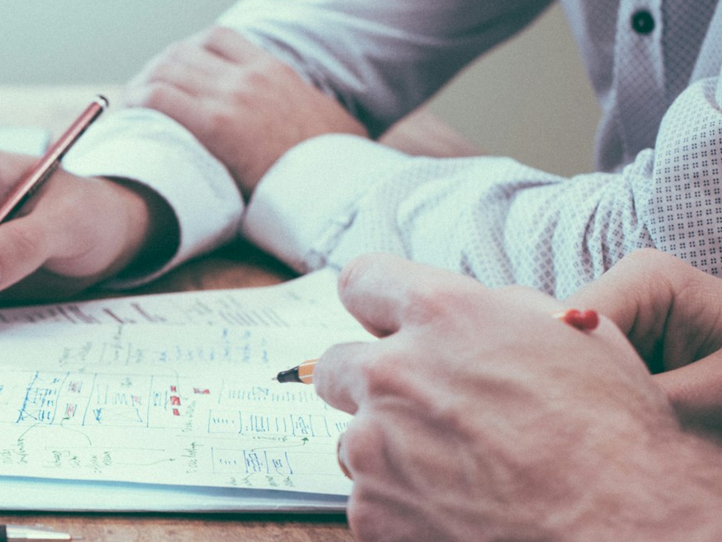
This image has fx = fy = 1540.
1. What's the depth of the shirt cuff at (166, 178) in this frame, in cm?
Around 69.3 cm
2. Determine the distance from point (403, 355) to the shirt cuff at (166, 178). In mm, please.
Around 240 mm
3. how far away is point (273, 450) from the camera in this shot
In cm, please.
Around 52.8 cm
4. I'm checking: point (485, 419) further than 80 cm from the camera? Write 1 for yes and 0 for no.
0
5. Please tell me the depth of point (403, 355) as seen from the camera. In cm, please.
Around 48.1 cm
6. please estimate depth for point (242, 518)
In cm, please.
Around 50.5 cm
